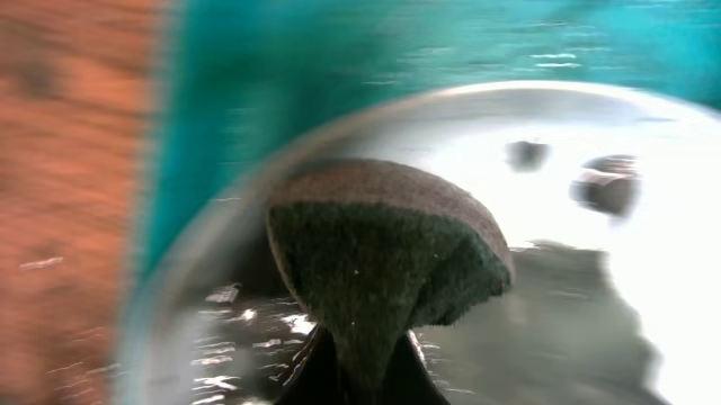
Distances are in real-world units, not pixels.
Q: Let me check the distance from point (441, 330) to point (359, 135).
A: ~2.3 in
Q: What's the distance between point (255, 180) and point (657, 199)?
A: ~4.0 in
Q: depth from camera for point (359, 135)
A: ~3.6 in
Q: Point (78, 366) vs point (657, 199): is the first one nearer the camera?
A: No
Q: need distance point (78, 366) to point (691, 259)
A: ~7.0 in
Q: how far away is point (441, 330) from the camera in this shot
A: ~4.1 in
